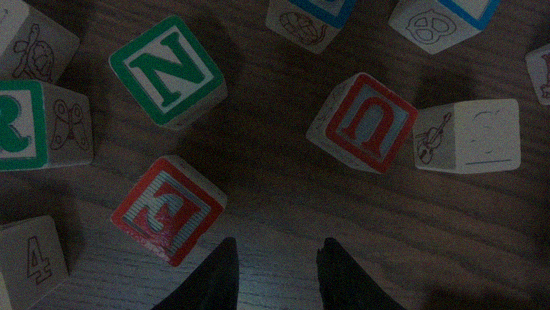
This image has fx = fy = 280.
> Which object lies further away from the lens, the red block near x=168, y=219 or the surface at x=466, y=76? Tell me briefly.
The surface at x=466, y=76 is deeper.
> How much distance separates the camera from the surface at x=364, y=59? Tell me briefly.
Approximately 13.8 centimetres.
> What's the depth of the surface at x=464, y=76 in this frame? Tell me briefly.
14.5 centimetres, roughly.
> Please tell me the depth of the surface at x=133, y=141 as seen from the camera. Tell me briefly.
Its depth is about 12.5 centimetres.
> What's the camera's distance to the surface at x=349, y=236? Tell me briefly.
Roughly 14.0 centimetres.
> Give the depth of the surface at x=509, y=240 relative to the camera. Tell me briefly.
Roughly 15.2 centimetres.
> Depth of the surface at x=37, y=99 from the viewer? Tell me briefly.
It's 9.2 centimetres away.
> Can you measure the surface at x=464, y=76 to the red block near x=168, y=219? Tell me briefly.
approx 15.8 centimetres
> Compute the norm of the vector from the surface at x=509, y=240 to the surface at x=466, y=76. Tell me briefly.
About 9.3 centimetres, straight-line.
